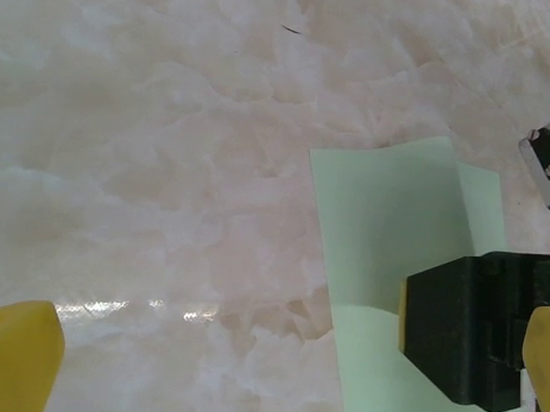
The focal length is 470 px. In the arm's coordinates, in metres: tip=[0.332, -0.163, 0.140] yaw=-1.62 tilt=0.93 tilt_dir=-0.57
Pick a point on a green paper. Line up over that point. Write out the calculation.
Green paper: pixel (397, 217)
Going straight down, the gripper lands at: (125, 316)
Error right in the image ≈ 0.154 m
Error up in the image ≈ 0.058 m
Image right, in the arm's axes = (cos(yaw), sin(yaw)) = (cos(-1.62), sin(-1.62)) = (-0.049, -0.999)
Image up, in the arm's axes = (-sin(yaw), cos(yaw)) = (0.999, -0.049)
Move = error right * image right + error up * image up = 0.154 * (-0.049, -0.999) + 0.058 * (0.999, -0.049) = (0.050, -0.157) m
Target = tip + move = (0.332, -0.163) + (0.050, -0.157) = (0.382, -0.320) m
Length of the move = sqrt(0.050^2 + (-0.157)^2) = 0.165 m
Lined up already (within 0.02 m)? 0.165 >= 0.02, so no
